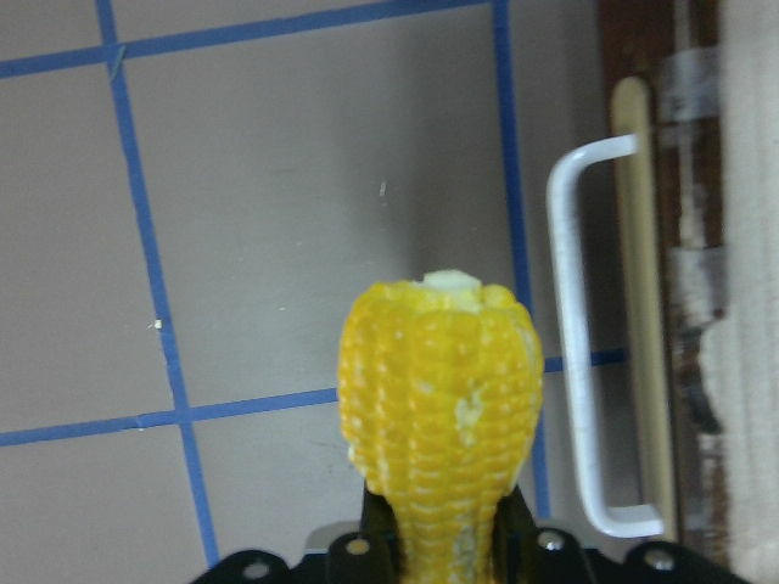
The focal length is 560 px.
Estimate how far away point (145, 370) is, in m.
0.397
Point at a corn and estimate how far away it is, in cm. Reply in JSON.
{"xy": [442, 361], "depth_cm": 11.6}
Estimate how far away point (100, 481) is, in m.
0.411
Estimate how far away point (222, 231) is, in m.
0.381
